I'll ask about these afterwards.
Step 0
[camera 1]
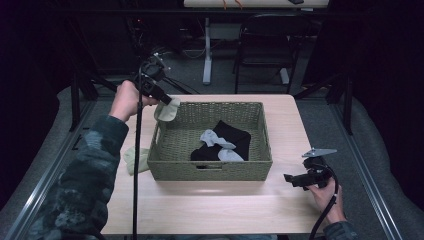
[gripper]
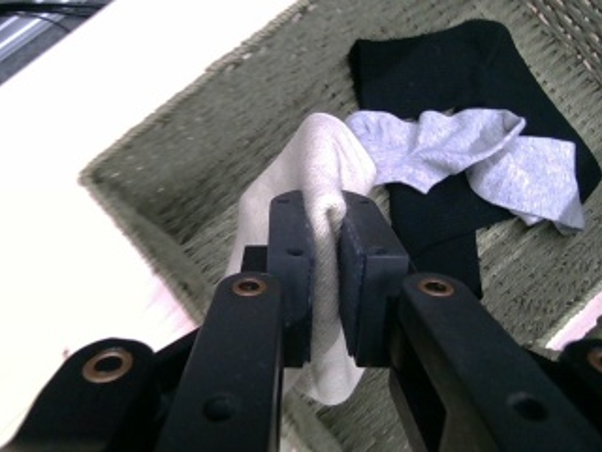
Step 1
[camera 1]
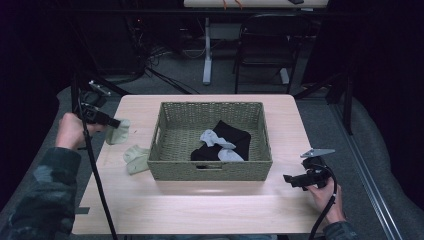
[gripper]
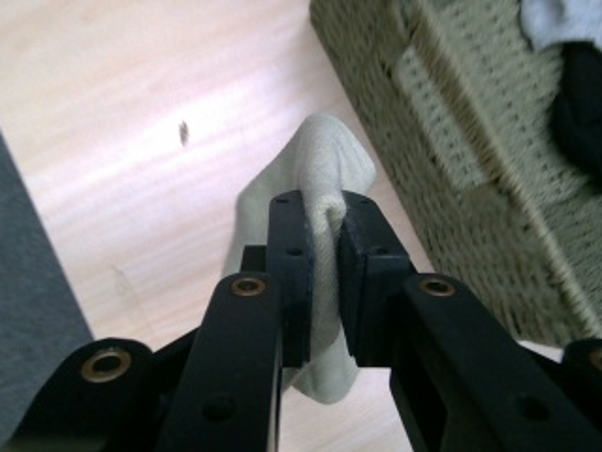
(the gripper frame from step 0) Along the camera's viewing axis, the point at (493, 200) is 326mm out.
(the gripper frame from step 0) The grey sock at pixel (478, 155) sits 296mm from the camera.
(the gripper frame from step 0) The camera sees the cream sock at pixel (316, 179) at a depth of 111mm.
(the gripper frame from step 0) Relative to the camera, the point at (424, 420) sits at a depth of 71mm.
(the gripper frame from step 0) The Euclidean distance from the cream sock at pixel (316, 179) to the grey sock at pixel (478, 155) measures 226mm.
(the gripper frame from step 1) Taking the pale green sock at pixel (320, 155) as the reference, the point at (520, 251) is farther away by 72mm.
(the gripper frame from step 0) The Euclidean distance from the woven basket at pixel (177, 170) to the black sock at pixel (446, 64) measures 243mm.
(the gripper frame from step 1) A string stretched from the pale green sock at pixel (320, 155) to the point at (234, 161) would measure 174mm.
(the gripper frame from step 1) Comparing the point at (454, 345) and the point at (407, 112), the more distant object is the point at (407, 112).
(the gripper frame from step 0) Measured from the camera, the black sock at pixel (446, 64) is 352mm away.
